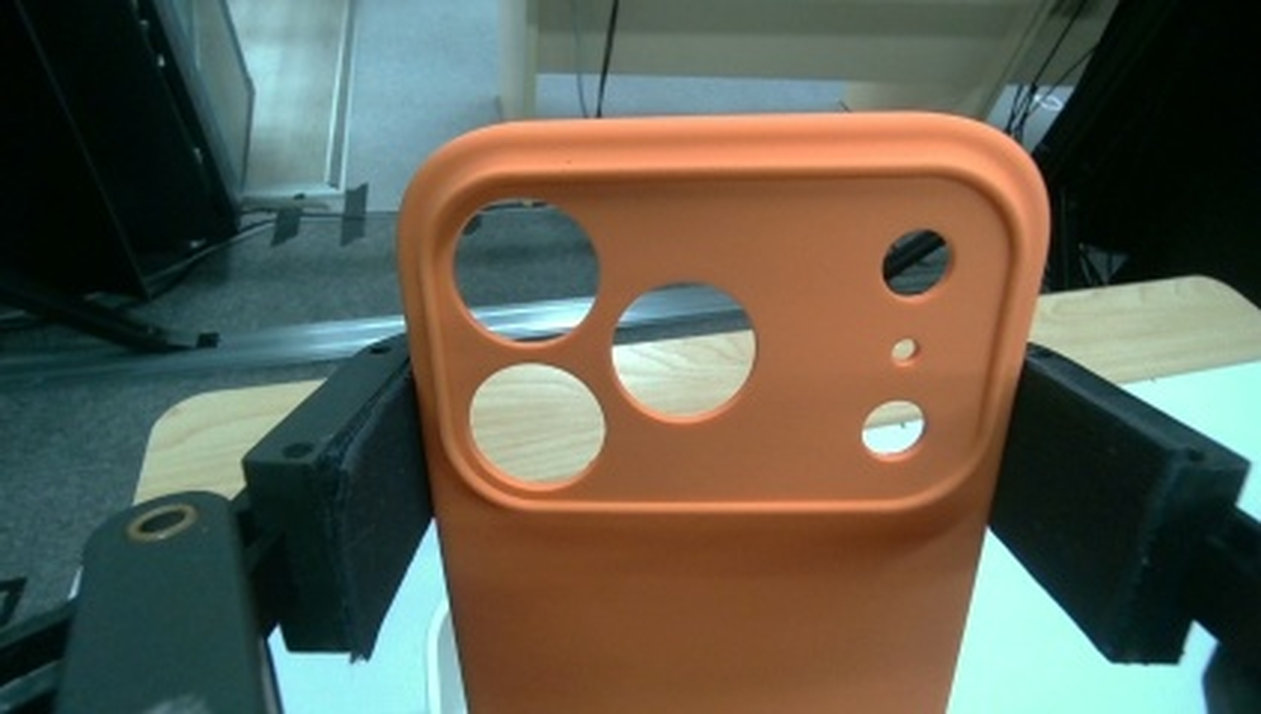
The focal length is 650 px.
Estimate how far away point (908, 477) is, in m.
0.077
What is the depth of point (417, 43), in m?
2.144
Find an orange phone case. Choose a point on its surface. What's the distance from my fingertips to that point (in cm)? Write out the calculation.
Where the fingertips would meet: at (687, 368), depth ~ 11.2 cm
Orange phone case: at (733, 575), depth ~ 8.2 cm
Forward = object depth - fingertip depth = 8.2 - 11.2 = -3.0 cm
Right of the fingertips ~ 0.3 cm
Down from the fingertips ~ 2.6 cm
Distance = sqrt(forward**2 + right**2 + down**2) = sqrt((-3.0)**2 + 0.3**2 + 2.6**2) = 4.0 cm
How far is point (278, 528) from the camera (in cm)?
6.3
